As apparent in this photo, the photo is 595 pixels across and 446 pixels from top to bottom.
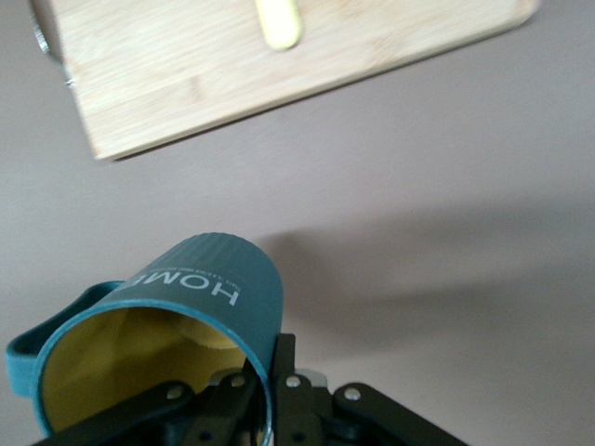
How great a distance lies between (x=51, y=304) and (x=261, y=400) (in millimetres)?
292

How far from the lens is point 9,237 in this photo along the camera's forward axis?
323mm

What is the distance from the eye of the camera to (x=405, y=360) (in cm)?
28.2

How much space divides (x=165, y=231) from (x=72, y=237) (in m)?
0.088

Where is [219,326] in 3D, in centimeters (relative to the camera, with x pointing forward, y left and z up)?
(11.8, 2.6, -3.4)

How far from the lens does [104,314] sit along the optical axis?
0.153 m

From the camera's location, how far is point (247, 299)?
0.459 feet

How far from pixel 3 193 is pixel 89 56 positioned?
0.149 m

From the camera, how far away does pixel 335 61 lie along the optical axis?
25.2 centimetres

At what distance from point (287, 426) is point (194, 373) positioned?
125 millimetres

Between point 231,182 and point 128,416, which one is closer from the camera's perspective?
point 128,416

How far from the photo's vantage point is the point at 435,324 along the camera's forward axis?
0.903ft

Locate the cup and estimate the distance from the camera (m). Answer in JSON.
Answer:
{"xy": [178, 345], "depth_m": 0.205}

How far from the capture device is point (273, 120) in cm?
27.3

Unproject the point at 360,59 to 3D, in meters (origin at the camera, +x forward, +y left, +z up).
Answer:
(0.249, -0.042, 0.115)

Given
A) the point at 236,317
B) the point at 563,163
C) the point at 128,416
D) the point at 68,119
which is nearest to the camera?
the point at 128,416

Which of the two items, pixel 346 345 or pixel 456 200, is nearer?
pixel 456 200

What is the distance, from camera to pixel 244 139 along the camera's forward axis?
27.9 cm
